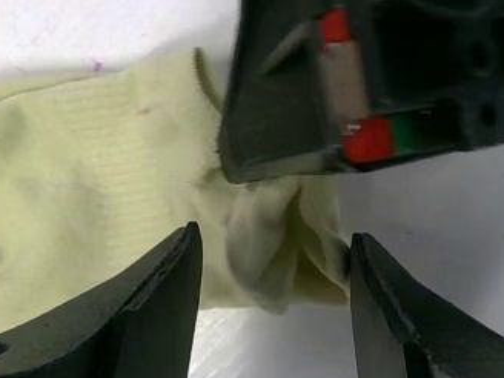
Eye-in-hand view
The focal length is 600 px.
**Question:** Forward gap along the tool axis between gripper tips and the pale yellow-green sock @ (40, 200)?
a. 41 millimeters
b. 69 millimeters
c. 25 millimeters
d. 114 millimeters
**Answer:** c

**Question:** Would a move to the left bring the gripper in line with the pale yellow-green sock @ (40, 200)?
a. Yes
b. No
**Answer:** a

